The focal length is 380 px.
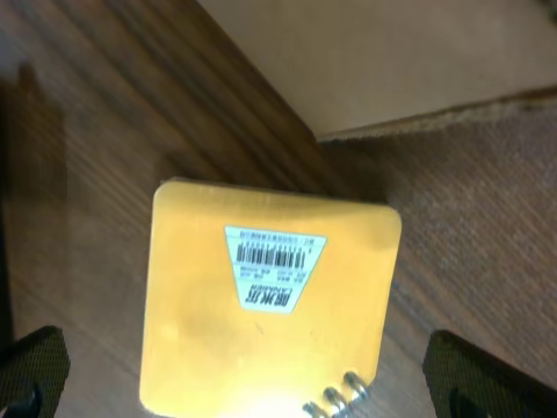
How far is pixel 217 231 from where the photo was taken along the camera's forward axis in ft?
0.381

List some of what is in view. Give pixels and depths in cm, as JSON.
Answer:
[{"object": "white barcode label", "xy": [272, 265], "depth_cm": 11.9}]

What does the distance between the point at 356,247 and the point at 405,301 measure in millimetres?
37

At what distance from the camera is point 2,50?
0.114 m

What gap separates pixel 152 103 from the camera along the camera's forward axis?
12.2cm

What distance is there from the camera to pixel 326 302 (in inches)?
4.83

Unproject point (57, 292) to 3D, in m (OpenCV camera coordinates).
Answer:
(-0.079, 0.030, 0.127)

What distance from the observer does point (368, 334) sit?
0.417 feet

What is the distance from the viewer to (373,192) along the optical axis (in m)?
0.135

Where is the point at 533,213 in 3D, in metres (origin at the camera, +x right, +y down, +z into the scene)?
(0.092, 0.001, 0.143)

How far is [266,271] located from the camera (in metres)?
0.119

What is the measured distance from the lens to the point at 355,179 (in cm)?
13.3

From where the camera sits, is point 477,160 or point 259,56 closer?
point 259,56

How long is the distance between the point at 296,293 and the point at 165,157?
0.062m

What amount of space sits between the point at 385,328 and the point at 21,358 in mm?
117

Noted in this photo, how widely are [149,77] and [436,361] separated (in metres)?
0.117

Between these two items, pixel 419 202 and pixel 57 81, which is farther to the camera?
pixel 419 202
